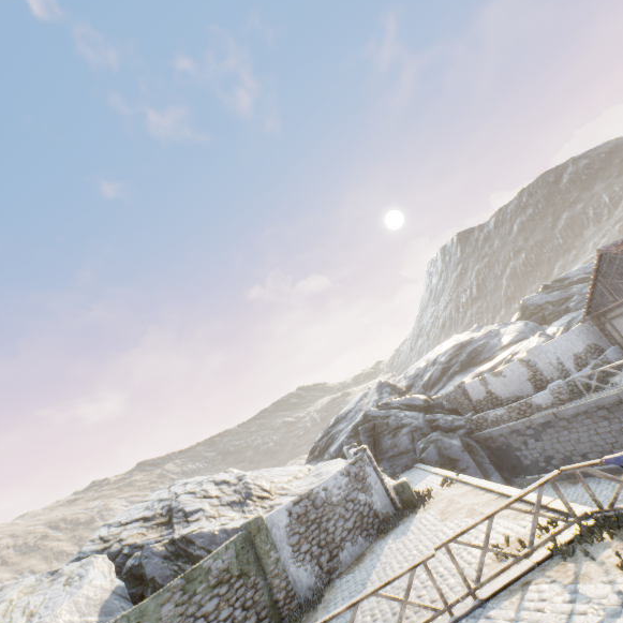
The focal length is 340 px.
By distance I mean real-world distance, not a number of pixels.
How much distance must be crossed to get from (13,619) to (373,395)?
88.5ft

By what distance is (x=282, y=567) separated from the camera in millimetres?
11299

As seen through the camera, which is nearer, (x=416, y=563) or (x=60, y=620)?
(x=416, y=563)

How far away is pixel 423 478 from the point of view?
60.1 feet

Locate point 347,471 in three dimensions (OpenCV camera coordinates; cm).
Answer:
(161, 698, 1462)

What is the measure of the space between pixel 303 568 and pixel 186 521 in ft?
27.1

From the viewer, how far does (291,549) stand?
1186 centimetres

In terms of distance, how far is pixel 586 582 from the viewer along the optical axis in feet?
19.4

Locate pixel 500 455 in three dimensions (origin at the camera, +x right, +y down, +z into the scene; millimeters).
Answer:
(11661, 8925, 20496)

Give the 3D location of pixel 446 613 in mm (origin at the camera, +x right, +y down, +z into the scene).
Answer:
(2890, 6463, 7020)

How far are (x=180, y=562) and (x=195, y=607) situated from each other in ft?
10.5

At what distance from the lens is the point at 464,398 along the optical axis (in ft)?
75.7

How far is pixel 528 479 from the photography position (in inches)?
742

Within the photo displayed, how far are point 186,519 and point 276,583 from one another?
844 centimetres

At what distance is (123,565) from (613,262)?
2870cm

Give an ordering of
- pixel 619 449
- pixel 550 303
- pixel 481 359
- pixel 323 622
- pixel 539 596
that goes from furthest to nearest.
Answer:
pixel 550 303
pixel 481 359
pixel 619 449
pixel 323 622
pixel 539 596

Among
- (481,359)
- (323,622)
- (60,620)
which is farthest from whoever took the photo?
(481,359)

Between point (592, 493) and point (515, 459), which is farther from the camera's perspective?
point (515, 459)

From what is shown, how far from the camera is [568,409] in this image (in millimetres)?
16606

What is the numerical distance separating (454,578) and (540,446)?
13.6 meters

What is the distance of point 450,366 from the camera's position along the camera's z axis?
3332 centimetres

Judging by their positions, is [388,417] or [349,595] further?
[388,417]

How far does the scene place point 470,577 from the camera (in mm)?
7855
